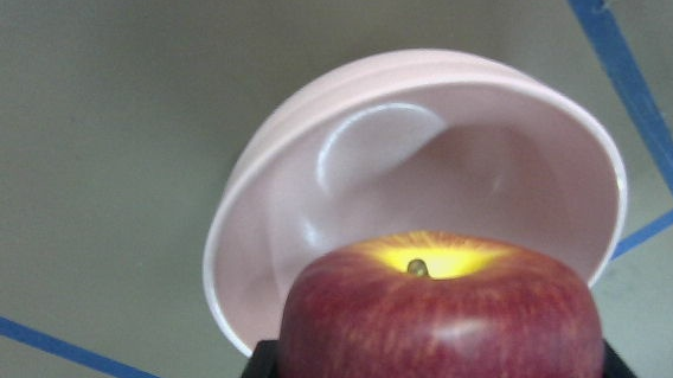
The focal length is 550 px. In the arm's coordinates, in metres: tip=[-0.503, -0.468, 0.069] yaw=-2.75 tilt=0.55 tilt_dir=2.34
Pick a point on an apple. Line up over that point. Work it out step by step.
Apple: at (440, 369)
Going straight down, the gripper lands at: (379, 203)
Gap right in the picture ≈ -0.007 m, after correcting for the viewing angle (in raw pixels, the point is right of the landing spot)
Gap up in the picture ≈ 0.043 m, after correcting for the viewing angle (in raw pixels, the point is below the landing spot)
Picture right, in the arm's axes = (cos(yaw), sin(yaw)) = (cos(-2.75), sin(-2.75)) = (-0.924, -0.382)
Picture up, in the arm's axes = (-sin(yaw), cos(yaw)) = (0.382, -0.924)
Move = gap right * picture right + gap up * picture up = -0.007 * (-0.924, -0.382) + 0.043 * (0.382, -0.924) = (0.023, -0.037) m
Goal = tip + move = (-0.503, -0.468) + (0.023, -0.037) = (-0.480, -0.505) m
Distance to move = sqrt(0.023^2 + (-0.037)^2) = 0.044 m
Already lined up (within 0.02 m)? 0.044 >= 0.02, so no
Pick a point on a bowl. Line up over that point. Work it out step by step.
Bowl: at (391, 154)
Going straight down, the gripper lands at: (379, 203)
Gap right in the picture ≈ 0.005 m
Gap up in the picture ≈ 0.023 m
Picture right, in the arm's axes = (cos(yaw), sin(yaw)) = (cos(-2.75), sin(-2.75)) = (-0.924, -0.382)
Picture up, in the arm's axes = (-sin(yaw), cos(yaw)) = (0.382, -0.924)
Move = gap right * picture right + gap up * picture up = 0.005 * (-0.924, -0.382) + 0.023 * (0.382, -0.924) = (0.004, -0.023) m
Goal = tip + move = (-0.503, -0.468) + (0.004, -0.023) = (-0.499, -0.491) m
Distance to move = sqrt(0.004^2 + (-0.023)^2) = 0.023 m
Already lined up (within 0.02 m)? 0.023 >= 0.02, so no
